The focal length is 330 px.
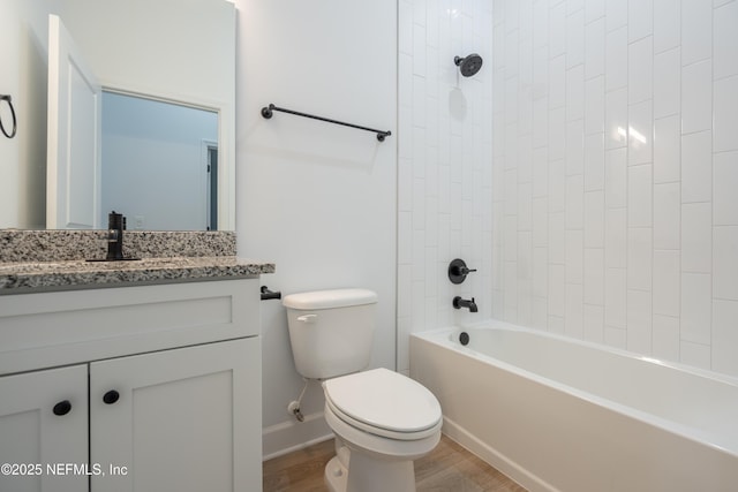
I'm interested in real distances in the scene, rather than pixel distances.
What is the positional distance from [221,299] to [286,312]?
0.71 meters

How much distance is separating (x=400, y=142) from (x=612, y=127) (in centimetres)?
105

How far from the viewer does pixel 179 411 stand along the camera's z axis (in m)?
0.79

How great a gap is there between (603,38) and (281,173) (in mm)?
1736

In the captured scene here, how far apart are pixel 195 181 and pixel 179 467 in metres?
0.99

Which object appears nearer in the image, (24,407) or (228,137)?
(24,407)

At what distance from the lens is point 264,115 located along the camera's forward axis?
1478 mm

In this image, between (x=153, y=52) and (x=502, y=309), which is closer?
(x=153, y=52)

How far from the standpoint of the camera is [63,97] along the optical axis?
1.10 m

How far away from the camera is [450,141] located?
2.04 meters

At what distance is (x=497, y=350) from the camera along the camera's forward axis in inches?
80.1

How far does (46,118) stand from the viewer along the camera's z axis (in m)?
1.08

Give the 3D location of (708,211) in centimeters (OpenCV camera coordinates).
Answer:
(137, -14, 133)

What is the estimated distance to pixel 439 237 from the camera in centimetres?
200

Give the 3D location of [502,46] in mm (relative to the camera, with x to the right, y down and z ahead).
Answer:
(871, -1305, 2156)

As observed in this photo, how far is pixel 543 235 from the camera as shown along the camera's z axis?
1929 mm

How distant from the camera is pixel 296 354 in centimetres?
147

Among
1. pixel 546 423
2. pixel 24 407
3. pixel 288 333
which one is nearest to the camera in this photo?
pixel 24 407

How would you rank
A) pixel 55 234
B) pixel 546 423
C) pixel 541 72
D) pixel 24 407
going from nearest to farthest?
pixel 24 407 < pixel 55 234 < pixel 546 423 < pixel 541 72

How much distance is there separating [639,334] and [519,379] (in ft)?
2.21

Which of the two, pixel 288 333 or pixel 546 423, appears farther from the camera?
pixel 288 333

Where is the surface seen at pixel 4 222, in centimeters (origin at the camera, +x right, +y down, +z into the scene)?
(-108, -7, 98)

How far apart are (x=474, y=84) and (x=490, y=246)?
1.06m
